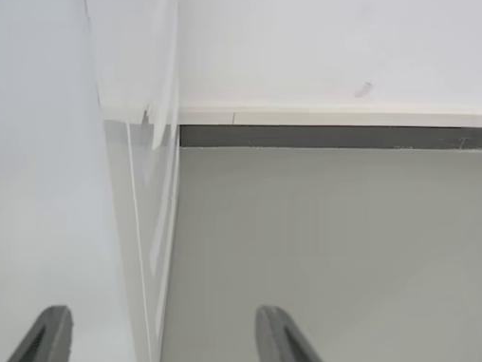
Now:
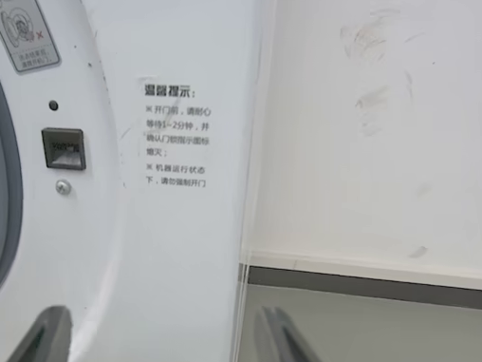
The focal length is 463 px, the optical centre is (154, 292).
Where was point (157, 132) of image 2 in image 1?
out of view
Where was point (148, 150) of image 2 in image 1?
out of view
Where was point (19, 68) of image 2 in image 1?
out of view
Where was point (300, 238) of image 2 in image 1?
[235, 86]
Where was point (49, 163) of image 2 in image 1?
out of view
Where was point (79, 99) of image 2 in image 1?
out of view
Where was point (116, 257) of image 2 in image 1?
out of view
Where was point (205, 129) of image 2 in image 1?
out of view
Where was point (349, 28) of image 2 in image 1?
out of view
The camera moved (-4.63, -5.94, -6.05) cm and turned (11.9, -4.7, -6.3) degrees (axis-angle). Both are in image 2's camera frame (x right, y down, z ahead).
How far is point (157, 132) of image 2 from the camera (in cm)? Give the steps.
Match in image 1: out of view, so can't triangulate
Depth: about 21.2 cm
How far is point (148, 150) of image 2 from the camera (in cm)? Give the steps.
Match in image 1: out of view, so can't triangulate
Depth: about 21.8 cm
